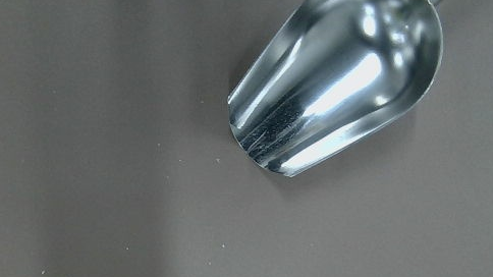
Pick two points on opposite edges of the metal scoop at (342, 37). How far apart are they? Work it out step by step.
Physical span ~ 9.8 cm
Edges: (305, 0), (412, 107)
Span in pixels = sqrt((412 - 305)**2 + (107 - 0)**2) = 151 px
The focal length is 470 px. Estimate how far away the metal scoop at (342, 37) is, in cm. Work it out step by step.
Depth = focal length * physical span / span in pixels = 470 * 9.8 / 151 = 30.5 cm
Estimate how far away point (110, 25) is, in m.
0.333
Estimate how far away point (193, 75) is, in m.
0.336
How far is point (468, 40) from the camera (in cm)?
33.6
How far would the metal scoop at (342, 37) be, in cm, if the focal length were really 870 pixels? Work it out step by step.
Depth = focal length * physical span / span in pixels = 870 * 9.8 / 151 = 56.5 cm
